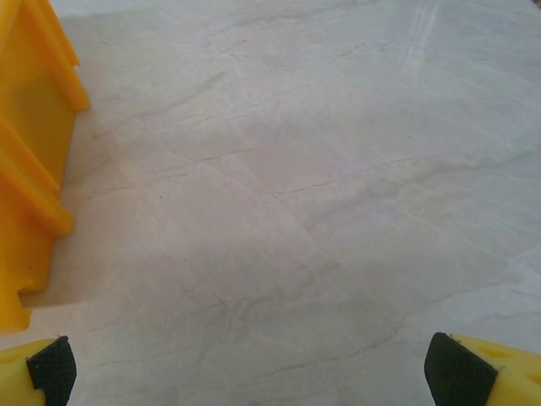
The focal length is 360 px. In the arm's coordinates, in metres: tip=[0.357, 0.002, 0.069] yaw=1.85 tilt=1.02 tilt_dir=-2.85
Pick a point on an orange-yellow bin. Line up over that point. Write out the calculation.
Orange-yellow bin: at (22, 93)
Where the gripper would land: (253, 388)
Gap right in the picture ~ -0.099 m
Gap up in the picture ~ 0.112 m
Picture right, in the arm's axes = (cos(yaw), sin(yaw)) = (cos(1.85), sin(1.85)) = (-0.276, 0.961)
Picture up, in the arm's axes = (-sin(yaw), cos(yaw)) = (-0.961, -0.276)
Move = gap right * picture right + gap up * picture up = -0.099 * (-0.276, 0.961) + 0.112 * (-0.961, -0.276) = (-0.080, -0.126) m
Goal = tip + move = (0.357, 0.002) + (-0.080, -0.126) = (0.277, -0.124) m
Distance to move = sqrt((-0.080)**2 + (-0.126)**2) = 0.149 m
Lined up to begin with (within 0.02 m)? 0.149 >= 0.02, so no
